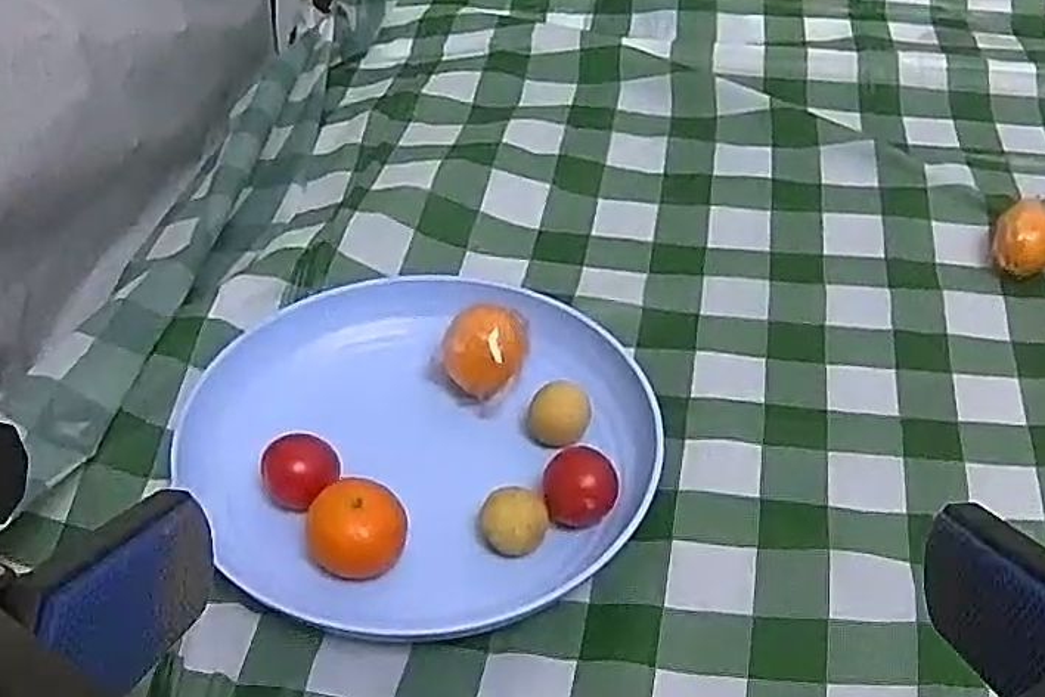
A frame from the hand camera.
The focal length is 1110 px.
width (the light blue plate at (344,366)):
0.20 m.
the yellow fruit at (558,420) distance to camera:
0.46 m.
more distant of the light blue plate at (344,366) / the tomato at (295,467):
The light blue plate.
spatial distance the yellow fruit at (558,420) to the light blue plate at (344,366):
0.11 m.
